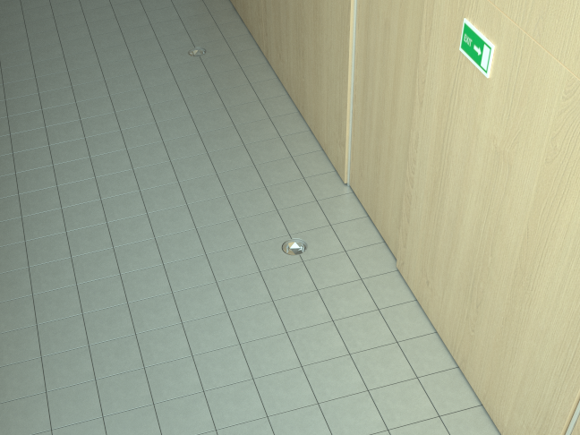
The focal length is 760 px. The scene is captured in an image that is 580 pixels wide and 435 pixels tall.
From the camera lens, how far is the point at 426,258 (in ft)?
16.2

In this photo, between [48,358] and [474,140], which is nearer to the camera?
[474,140]

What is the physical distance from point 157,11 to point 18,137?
259 cm

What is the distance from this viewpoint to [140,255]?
5.72 metres

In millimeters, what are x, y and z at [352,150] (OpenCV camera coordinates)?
(460, -470, 6086)

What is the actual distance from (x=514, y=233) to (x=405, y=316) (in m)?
1.41

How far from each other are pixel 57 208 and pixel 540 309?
4.00m

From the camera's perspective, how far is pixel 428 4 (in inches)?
173

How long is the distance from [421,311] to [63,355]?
2.40 m

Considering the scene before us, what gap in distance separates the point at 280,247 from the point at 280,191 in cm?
68

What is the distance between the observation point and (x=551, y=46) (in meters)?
3.38

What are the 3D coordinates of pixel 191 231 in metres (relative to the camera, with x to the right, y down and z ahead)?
(-0.75, 0.11, 5.93)

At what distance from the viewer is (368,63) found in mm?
5459

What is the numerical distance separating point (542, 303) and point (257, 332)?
77.9 inches

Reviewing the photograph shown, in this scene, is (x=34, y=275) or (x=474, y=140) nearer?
(x=474, y=140)

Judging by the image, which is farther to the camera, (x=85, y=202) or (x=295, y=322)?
(x=85, y=202)

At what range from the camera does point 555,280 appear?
356 centimetres

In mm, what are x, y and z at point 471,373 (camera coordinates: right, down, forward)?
(1092, 927, 4566)

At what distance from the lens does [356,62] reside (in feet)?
18.6

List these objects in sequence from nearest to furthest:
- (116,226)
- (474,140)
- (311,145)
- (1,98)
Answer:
1. (474,140)
2. (116,226)
3. (311,145)
4. (1,98)

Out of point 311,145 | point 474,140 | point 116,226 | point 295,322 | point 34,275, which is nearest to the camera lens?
point 474,140

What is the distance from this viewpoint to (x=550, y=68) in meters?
3.41

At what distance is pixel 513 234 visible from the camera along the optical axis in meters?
3.87
